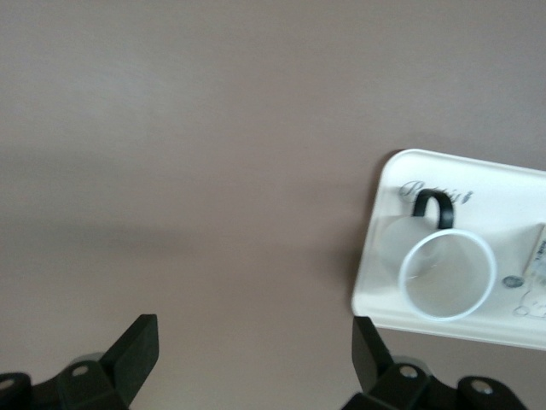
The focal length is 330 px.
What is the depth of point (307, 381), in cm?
43.6
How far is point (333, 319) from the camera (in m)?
0.42
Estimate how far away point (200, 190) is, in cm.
38.1
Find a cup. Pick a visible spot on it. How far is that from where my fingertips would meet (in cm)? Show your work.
Where the fingertips would meet: pixel (254, 333), depth ≈ 16.4 cm
Cup: pixel (444, 265), depth ≈ 39.3 cm
Forward = object depth - fingertip depth = 39.3 - 16.4 = 22.9 cm
Right of the fingertips ≈ 21.2 cm
Down from the fingertips ≈ 0.5 cm
Straight-line distance = sqrt(forward^2 + right^2 + down^2) = sqrt(22.9^2 + 21.2^2 + 0.5^2) = 31.2 cm
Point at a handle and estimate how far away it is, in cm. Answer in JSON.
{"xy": [425, 194], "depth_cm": 35.8}
